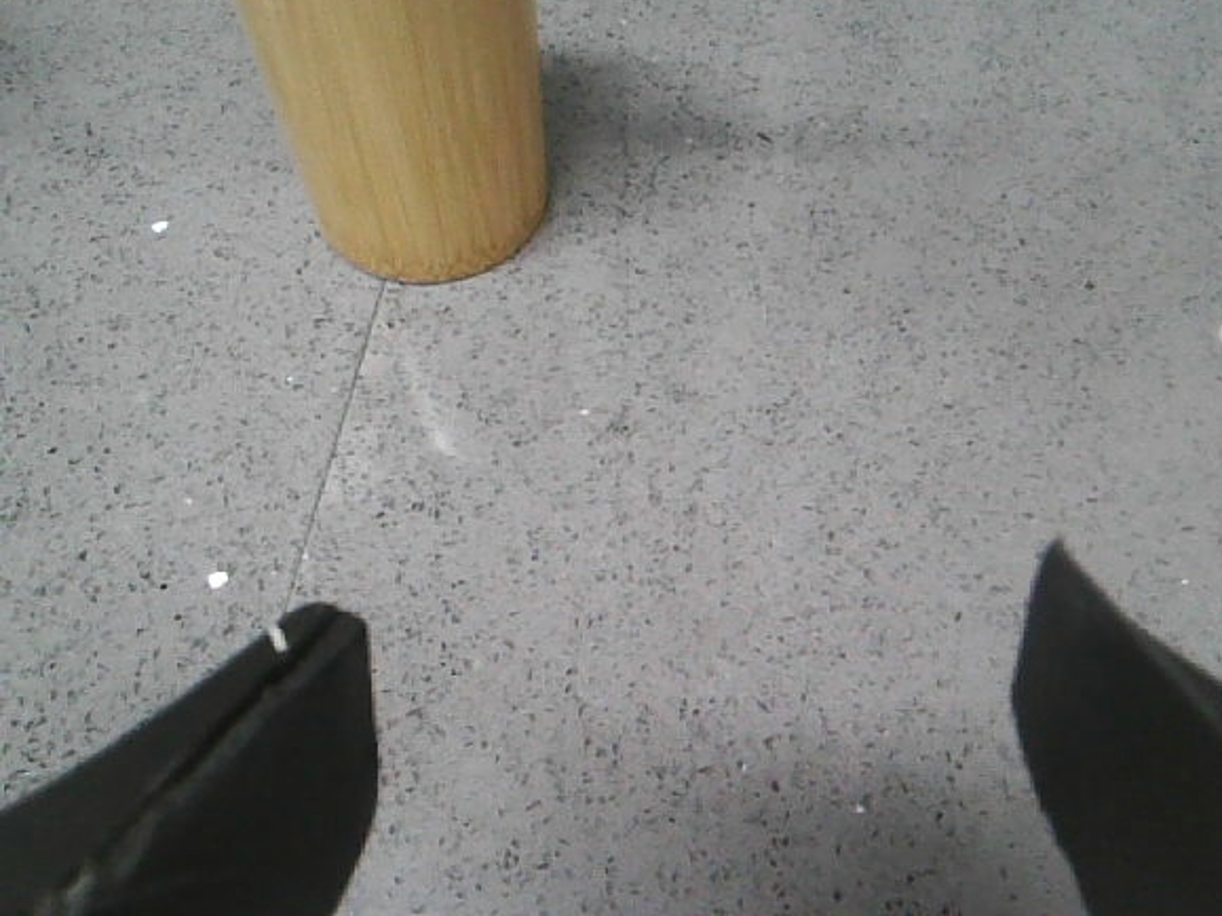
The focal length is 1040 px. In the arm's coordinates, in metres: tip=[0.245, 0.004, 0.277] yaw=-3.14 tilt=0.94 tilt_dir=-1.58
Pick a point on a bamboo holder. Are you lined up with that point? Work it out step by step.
Bamboo holder: pixel (387, 13)
Spot straight below the gripper: (685, 888)
Error right in the picture ≈ -0.071 m
Error up in the picture ≈ 0.179 m
Picture right, in the arm's axes = (cos(yaw), sin(yaw)) = (cos(-3.14), sin(-3.14)) = (-1.000, -0.002)
Picture up, in the arm's axes = (-sin(yaw), cos(yaw)) = (0.002, -1.000)
Move = error right * picture right + error up * picture up = -0.071 * (-1.000, -0.002) + 0.179 * (0.002, -1.000) = (0.071, -0.179) m
Target = tip + move = (0.245, 0.004) + (0.071, -0.179) = (0.316, -0.175) m
Length of the move = sqrt(0.071^2 + (-0.179)^2) = 0.193 m
Lined up (within 0.02 m)? 0.193 >= 0.02, so no
